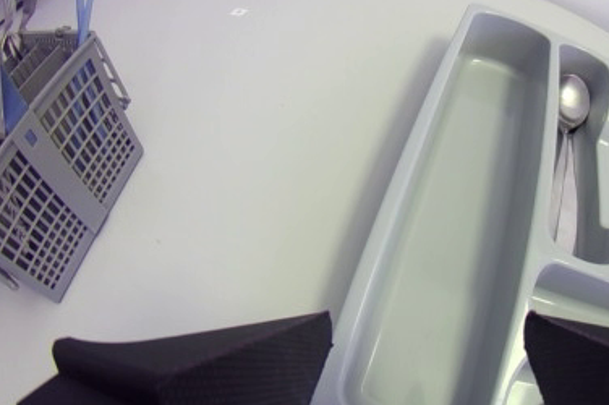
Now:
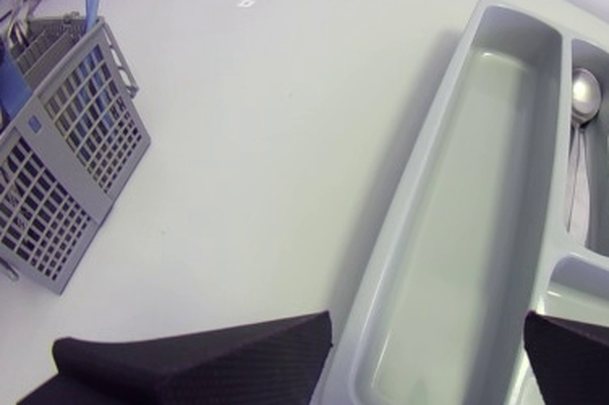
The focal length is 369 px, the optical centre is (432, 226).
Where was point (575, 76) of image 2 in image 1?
[564, 82]
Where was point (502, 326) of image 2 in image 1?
[489, 331]
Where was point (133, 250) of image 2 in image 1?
[129, 258]
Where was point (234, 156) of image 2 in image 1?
[226, 165]
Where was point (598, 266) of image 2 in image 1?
[583, 272]
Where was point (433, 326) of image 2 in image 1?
[421, 331]
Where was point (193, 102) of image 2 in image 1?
[186, 111]
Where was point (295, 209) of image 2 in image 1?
[286, 218]
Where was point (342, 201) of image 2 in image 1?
[332, 209]
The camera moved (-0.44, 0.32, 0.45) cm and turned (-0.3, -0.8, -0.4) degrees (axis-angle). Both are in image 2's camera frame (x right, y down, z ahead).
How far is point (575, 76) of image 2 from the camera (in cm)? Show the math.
Same point in image 1: (564, 82)
Lens distortion: too large to triangulate
Estimated depth ≈ 31.3 cm
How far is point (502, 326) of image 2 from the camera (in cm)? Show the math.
Same point in image 1: (489, 331)
Lens distortion: small
With the camera's turn undone = (489, 331) rotated by (0.3, 0.8, 0.4) degrees = (493, 330)
Shift in x = 493 − 502 = -9 px, too small to triangulate
Estimated depth ≈ 20.3 cm
